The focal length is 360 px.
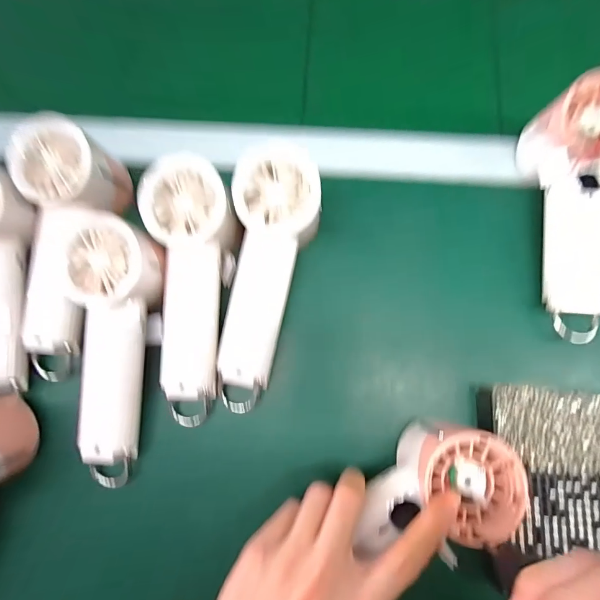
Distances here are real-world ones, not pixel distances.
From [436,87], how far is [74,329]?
17.61 inches

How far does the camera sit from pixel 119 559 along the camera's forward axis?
32.9cm

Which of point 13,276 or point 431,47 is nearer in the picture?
point 13,276

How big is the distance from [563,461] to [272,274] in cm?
25.0

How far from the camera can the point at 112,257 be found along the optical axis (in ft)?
0.828

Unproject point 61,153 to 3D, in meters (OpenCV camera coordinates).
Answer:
(-0.180, -0.110, 0.268)

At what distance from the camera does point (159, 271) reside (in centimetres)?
27.0

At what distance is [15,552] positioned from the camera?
11.01 inches

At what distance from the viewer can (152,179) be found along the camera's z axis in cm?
25.6

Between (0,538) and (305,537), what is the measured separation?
0.242 meters

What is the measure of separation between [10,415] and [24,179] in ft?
0.578

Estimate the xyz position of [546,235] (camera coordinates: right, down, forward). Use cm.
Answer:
(20.2, -5.3, 29.1)

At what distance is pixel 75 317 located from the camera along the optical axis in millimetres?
266

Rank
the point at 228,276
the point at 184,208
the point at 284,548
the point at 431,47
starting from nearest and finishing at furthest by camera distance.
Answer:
1. the point at 284,548
2. the point at 184,208
3. the point at 228,276
4. the point at 431,47

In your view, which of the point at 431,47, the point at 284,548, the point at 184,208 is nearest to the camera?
the point at 284,548

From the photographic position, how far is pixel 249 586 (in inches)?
7.77

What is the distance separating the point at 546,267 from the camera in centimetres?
28.9

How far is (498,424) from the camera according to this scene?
256 millimetres

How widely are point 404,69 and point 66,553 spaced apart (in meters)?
0.589

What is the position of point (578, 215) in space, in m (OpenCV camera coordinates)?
(0.218, -0.066, 0.278)

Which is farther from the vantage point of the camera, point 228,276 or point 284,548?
point 228,276

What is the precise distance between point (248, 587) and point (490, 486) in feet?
0.515

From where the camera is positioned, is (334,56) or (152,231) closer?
(152,231)
